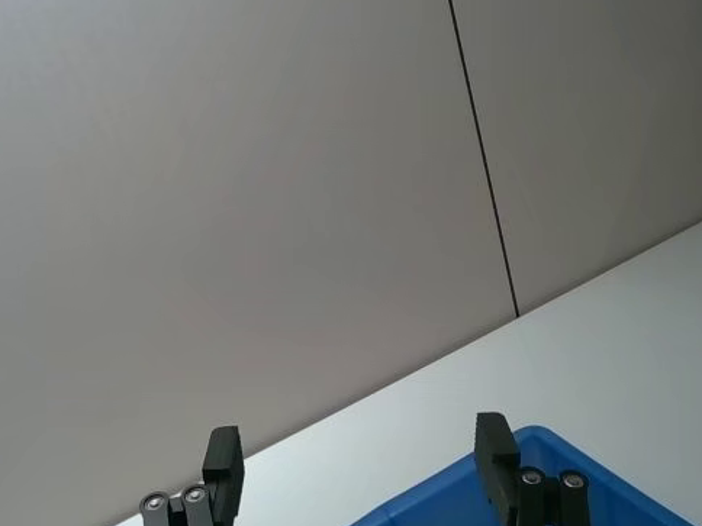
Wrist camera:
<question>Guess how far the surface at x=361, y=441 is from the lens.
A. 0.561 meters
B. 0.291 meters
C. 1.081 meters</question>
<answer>A. 0.561 meters</answer>
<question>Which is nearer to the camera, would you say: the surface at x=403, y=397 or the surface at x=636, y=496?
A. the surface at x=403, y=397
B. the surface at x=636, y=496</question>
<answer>B. the surface at x=636, y=496</answer>
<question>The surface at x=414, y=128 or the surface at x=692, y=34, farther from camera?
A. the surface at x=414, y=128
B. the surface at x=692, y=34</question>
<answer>B. the surface at x=692, y=34</answer>
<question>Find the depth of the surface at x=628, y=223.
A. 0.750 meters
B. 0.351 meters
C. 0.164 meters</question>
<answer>A. 0.750 meters</answer>
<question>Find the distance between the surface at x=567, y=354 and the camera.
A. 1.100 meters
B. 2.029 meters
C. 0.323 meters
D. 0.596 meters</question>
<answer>D. 0.596 meters</answer>
